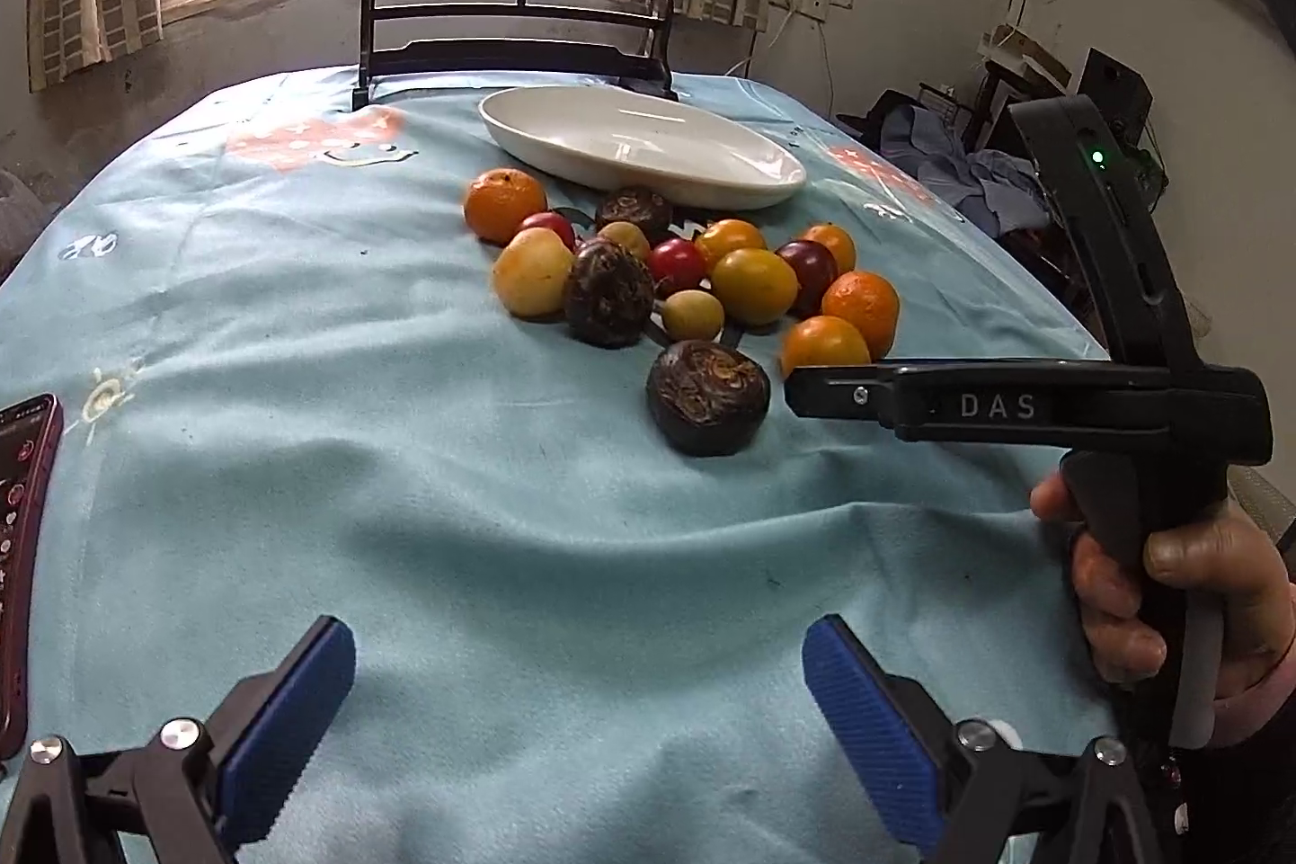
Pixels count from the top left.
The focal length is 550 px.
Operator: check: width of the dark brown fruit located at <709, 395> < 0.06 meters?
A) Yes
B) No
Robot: A
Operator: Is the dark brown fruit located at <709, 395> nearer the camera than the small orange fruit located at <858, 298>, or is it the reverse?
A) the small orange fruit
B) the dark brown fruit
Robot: B
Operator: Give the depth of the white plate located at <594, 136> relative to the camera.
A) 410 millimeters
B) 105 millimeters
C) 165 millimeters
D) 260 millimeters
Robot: A
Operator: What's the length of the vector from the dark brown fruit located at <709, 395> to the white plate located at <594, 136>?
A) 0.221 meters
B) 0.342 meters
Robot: B
